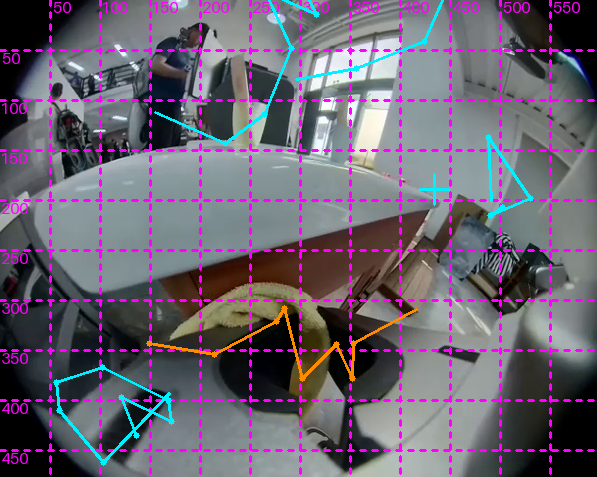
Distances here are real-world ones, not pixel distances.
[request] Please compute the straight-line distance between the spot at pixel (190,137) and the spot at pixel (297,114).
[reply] Best guess: 355.2 cm.
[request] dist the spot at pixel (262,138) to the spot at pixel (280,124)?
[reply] Estimated: 11.5 cm.
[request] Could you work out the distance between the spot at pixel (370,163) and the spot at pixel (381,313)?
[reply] Estimated: 299.0 cm.
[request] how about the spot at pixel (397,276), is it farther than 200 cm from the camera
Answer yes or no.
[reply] no
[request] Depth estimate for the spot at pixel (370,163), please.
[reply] About 268.9 cm.
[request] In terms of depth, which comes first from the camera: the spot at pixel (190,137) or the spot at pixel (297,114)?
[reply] It looks like the spot at pixel (190,137) is nearer.
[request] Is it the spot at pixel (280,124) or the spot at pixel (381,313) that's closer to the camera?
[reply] That would be the spot at pixel (280,124).
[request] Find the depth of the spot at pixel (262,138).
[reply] I'd say 60.2 cm.
